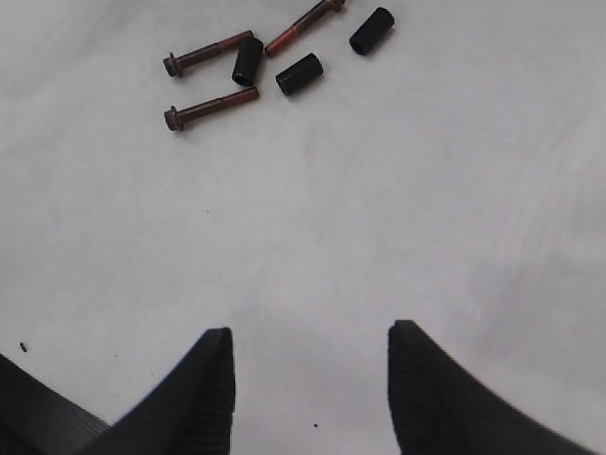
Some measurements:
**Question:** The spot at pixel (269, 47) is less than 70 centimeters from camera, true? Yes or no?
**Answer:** Yes

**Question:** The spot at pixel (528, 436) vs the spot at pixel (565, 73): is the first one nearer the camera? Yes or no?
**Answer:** Yes

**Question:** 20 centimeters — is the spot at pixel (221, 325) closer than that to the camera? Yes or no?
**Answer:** No

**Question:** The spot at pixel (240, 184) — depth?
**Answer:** 37.3 centimeters

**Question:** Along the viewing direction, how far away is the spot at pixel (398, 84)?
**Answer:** 37.6 centimeters

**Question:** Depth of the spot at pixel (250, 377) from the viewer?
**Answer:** 34.2 centimeters

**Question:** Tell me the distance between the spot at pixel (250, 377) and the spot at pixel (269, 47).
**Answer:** 25.0 centimeters

